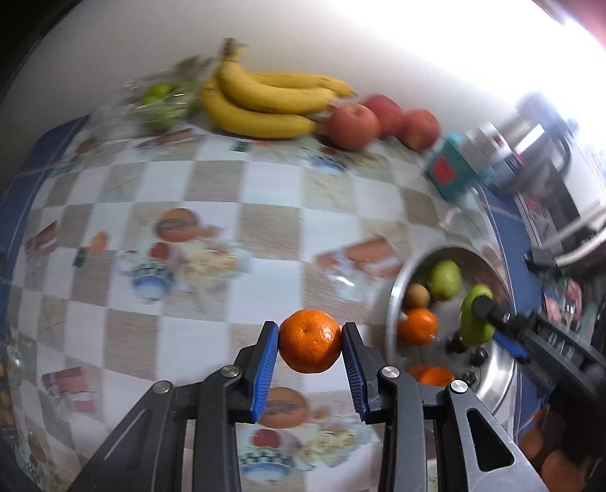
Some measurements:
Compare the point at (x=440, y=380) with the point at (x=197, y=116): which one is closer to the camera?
the point at (x=440, y=380)
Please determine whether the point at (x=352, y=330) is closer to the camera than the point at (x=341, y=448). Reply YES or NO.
YES
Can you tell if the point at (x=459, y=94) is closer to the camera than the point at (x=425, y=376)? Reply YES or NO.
NO
